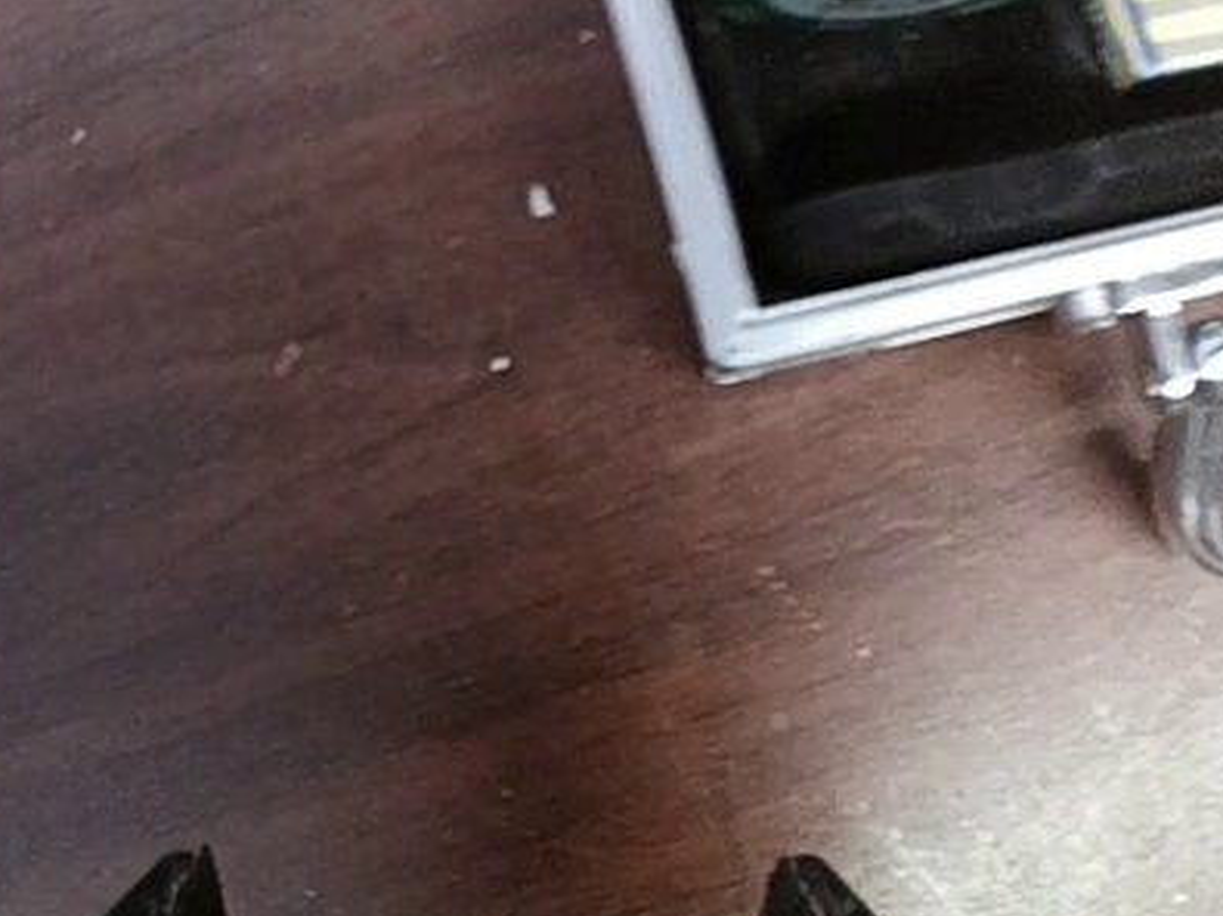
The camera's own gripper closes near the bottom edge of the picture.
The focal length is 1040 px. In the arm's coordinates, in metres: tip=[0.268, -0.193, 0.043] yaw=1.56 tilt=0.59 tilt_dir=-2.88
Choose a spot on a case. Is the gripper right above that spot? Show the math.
Case: pixel (1171, 218)
Going straight down, the gripper lands at: (534, 820)
Error right in the picture ≈ 0.068 m
Error up in the picture ≈ 0.067 m
Picture right, in the arm's axes = (cos(yaw), sin(yaw)) = (cos(1.56), sin(1.56)) = (0.011, 1.000)
Picture up, in the arm's axes = (-sin(yaw), cos(yaw)) = (-1.000, 0.011)
Move = error right × picture right + error up × picture up = 0.068 × (0.011, 1.000) + 0.067 × (-1.000, 0.011) = (-0.066, 0.069) m
Target = tip + move = (0.268, -0.193) + (-0.066, 0.069) = (0.202, -0.124) m
Length of the move = √((-0.066)² + 0.069²) = 0.095 m
Lined up (within 0.02 m)? 0.095 ≥ 0.02, so no
